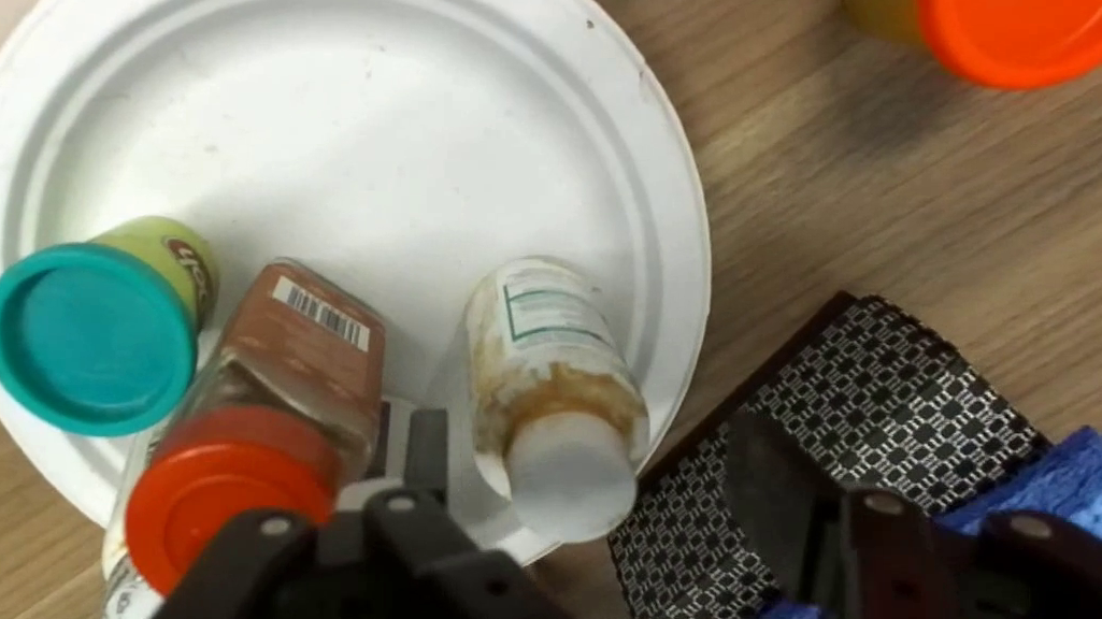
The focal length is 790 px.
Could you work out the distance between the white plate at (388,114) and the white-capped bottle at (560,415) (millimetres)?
It's about 106 millimetres.
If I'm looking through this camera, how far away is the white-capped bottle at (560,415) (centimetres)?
Close to 17.0 centimetres.
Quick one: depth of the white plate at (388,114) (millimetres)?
Around 224 millimetres.
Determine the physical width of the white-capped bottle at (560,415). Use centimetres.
Probably around 3.8 centimetres.
